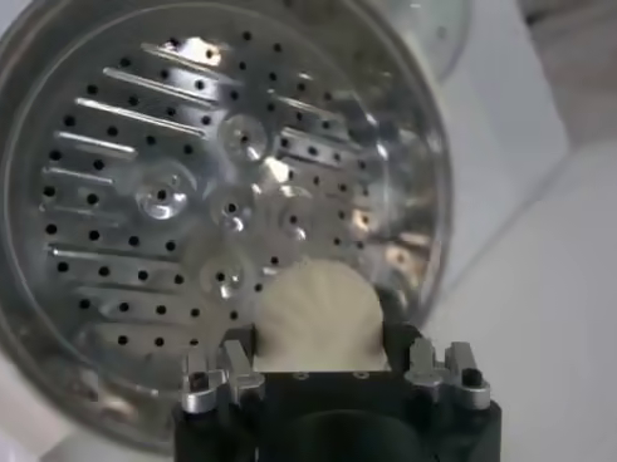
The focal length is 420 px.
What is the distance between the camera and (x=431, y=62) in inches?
21.87

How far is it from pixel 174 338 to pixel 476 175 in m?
0.497

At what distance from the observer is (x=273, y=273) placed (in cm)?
32.4

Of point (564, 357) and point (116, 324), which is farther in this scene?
point (564, 357)

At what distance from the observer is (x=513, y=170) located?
64.8cm

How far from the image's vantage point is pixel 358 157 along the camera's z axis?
35.0 cm

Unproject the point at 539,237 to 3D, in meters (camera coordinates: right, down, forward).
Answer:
(0.333, 0.010, 0.599)

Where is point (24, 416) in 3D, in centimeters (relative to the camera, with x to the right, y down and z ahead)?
(-15.1, 9.9, 21.4)

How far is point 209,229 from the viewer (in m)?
0.301

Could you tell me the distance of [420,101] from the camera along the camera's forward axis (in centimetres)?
29.0

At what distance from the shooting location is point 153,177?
282 mm

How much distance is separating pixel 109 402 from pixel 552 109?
74.0 centimetres

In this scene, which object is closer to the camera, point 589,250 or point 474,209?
point 589,250

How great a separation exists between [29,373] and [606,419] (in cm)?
44.9

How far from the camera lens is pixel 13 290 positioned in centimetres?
23.6

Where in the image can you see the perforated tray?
(186, 214)

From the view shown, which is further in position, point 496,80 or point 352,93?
point 496,80

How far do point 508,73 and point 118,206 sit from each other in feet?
1.960
